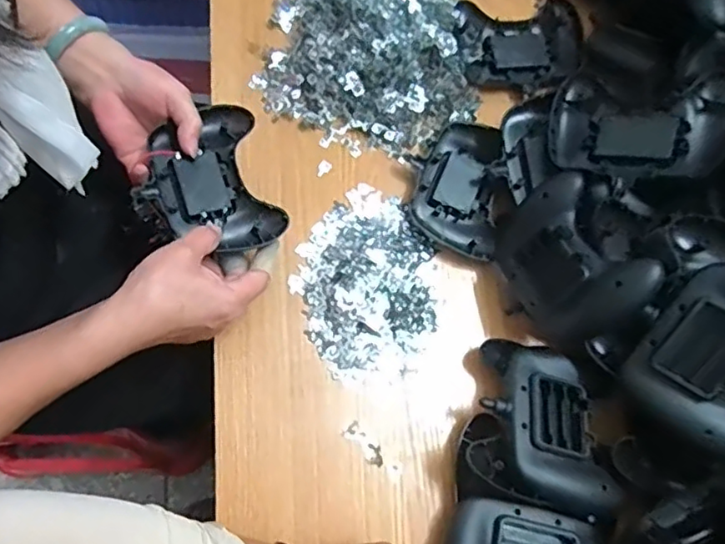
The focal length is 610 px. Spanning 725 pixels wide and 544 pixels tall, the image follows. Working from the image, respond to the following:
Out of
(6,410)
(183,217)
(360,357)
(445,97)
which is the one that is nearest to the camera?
(6,410)

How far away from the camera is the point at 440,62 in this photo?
1.984ft

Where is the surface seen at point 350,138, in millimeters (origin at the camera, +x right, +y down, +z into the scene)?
(-15, -125, 589)

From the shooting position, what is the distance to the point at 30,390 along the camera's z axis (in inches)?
14.52

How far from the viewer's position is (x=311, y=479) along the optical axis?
1.572 feet

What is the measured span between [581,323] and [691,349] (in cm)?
6.8

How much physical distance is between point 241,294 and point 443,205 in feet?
0.73

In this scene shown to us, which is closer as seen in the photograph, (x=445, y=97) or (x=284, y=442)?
(x=284, y=442)

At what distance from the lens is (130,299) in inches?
15.39

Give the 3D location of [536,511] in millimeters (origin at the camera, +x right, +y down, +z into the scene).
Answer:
(124, 179, 475)

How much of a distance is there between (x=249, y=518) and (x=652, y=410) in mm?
302

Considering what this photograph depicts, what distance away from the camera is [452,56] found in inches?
24.03

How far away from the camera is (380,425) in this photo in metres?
0.50

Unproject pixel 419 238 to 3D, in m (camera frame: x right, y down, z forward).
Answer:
(0.046, -0.029, 0.560)

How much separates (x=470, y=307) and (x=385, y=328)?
83mm

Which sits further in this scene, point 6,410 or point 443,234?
point 443,234

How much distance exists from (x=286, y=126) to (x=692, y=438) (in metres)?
0.41

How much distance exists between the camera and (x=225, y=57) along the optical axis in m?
0.60

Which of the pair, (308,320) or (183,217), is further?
(308,320)

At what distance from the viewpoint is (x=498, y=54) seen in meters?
0.63

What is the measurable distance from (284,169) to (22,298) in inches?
10.21

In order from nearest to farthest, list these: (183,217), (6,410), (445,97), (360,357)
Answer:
(6,410) < (183,217) < (360,357) < (445,97)

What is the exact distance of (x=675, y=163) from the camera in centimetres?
51.1
